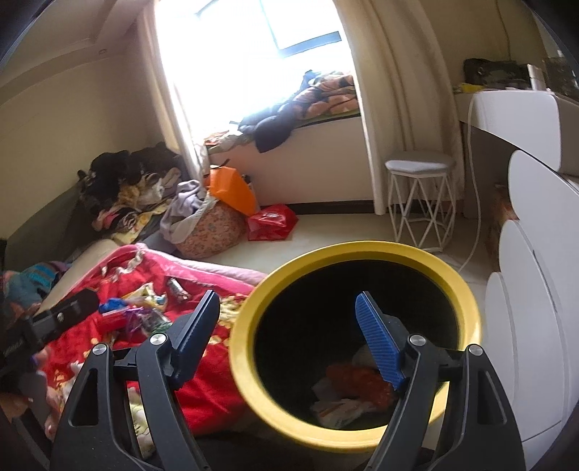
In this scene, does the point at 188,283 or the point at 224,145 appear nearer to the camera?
the point at 188,283

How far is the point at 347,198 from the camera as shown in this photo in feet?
4.688

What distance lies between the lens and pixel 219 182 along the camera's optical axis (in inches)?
56.41

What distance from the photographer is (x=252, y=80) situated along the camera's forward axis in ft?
6.017

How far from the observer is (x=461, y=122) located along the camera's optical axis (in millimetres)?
738

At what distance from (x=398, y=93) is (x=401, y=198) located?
0.541m

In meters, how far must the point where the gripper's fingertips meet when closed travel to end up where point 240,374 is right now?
0.108

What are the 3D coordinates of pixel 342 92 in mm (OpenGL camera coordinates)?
(309, 829, -1042)

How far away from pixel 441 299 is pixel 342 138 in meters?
1.201

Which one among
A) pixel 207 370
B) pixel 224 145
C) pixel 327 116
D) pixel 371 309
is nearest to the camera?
pixel 371 309

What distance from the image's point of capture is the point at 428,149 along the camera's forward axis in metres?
0.910

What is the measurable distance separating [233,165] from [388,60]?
1.359 m

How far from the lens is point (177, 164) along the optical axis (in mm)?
1696

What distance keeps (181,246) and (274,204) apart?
0.781 metres

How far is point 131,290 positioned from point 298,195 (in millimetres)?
1349

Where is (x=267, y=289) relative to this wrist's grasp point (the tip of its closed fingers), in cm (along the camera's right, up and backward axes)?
(-2.8, -2.9, -14.9)

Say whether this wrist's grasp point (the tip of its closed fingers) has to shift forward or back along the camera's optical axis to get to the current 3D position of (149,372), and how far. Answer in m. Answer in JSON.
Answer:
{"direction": "back", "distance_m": 0.076}

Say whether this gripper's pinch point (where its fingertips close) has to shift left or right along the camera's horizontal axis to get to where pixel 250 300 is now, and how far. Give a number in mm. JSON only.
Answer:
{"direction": "left", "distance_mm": 46}

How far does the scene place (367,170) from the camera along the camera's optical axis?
1.244m

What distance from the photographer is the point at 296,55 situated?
153.4 centimetres

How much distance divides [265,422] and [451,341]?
19.8 centimetres

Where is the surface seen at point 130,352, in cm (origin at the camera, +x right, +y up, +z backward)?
(-6.4, -4.7, -6.4)

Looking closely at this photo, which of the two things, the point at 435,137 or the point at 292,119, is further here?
the point at 292,119

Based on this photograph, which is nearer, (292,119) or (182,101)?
(292,119)

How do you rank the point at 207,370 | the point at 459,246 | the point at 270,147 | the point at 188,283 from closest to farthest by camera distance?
the point at 207,370
the point at 188,283
the point at 459,246
the point at 270,147

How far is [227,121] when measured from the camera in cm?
192.2

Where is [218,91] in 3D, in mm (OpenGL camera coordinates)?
(-785, 1638, -2014)
